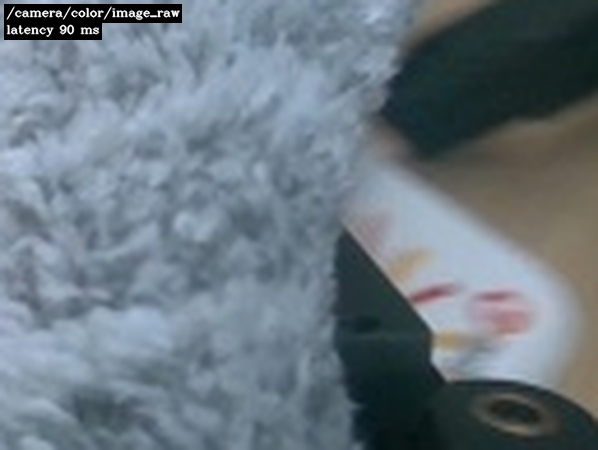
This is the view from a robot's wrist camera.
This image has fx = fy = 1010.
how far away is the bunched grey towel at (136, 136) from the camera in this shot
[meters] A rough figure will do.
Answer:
0.08 meters
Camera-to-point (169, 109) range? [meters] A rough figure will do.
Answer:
0.08 meters
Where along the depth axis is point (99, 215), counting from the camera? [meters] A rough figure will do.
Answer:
0.08 meters
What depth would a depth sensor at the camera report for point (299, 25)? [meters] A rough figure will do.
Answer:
0.09 meters
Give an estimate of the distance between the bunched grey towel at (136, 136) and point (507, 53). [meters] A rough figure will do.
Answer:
0.09 meters
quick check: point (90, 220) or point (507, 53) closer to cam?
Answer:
Point (90, 220)
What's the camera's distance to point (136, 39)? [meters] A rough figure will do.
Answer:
0.08 meters
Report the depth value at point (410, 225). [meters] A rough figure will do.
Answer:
0.16 meters
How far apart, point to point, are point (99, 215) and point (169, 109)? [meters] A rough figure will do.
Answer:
0.01 meters
